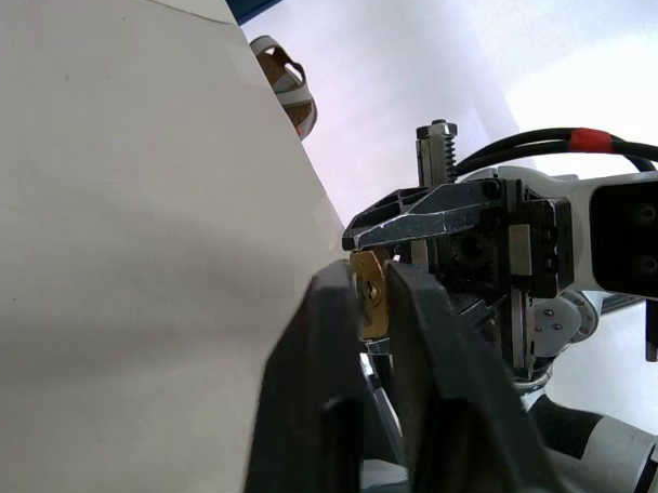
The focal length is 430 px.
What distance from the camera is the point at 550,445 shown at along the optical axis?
0.34 metres

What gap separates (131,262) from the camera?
0.23m

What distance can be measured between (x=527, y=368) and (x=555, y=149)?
85 millimetres

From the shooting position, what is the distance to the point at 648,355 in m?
0.16

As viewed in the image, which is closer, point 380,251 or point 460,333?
point 460,333

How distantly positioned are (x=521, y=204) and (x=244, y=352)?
20.0 cm

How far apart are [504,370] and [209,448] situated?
19.2 centimetres

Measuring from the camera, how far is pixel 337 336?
0.228ft

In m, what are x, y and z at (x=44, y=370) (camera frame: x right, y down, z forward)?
(-0.107, 0.047, 0.159)

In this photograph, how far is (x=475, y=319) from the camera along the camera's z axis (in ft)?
0.49

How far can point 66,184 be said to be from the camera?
21.0 centimetres

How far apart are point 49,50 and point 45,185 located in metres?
0.10

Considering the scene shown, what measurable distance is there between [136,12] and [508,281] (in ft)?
1.18

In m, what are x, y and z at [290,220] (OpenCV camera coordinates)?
(-0.043, -0.029, 0.476)

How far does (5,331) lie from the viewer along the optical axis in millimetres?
153

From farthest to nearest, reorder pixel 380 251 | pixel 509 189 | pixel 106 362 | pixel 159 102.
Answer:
pixel 159 102
pixel 106 362
pixel 509 189
pixel 380 251

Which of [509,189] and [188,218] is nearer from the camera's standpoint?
[509,189]

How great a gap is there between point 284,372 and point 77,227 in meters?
0.18

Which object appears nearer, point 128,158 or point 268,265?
point 128,158

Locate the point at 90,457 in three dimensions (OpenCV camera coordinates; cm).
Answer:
(-9.0, 8.0, 16.0)

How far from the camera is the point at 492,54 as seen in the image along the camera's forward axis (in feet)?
3.72

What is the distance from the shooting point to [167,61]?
36.4 cm

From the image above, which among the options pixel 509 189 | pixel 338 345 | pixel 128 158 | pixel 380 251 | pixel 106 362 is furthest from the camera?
pixel 128 158
